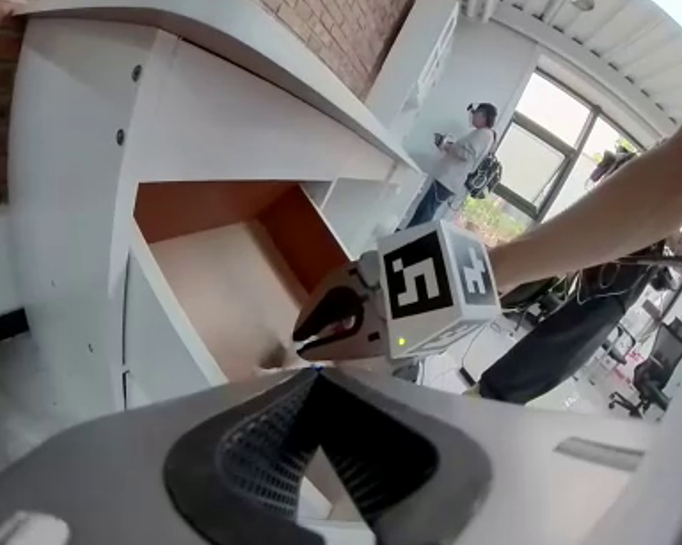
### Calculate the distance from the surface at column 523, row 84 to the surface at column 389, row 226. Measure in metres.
About 2.5 m, straight-line.

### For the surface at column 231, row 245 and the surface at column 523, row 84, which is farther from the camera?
The farther one is the surface at column 523, row 84.

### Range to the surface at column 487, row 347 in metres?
About 1.9 m.

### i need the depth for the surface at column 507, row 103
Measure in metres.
Close to 2.3 m.

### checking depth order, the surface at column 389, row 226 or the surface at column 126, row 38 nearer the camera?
The closer one is the surface at column 126, row 38.

